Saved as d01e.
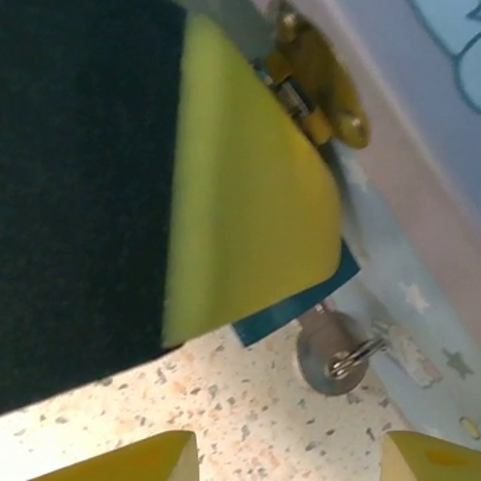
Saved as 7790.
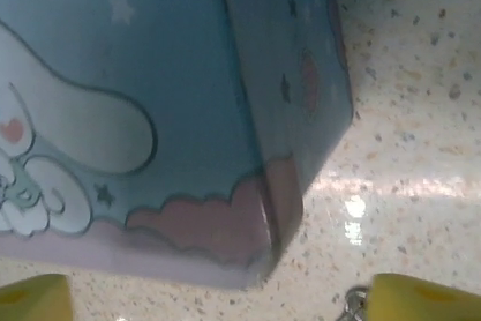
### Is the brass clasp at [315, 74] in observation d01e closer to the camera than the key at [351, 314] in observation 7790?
Yes

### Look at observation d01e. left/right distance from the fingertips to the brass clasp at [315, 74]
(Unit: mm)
3 mm right

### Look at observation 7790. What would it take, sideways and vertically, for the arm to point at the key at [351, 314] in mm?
51 mm right / 67 mm down

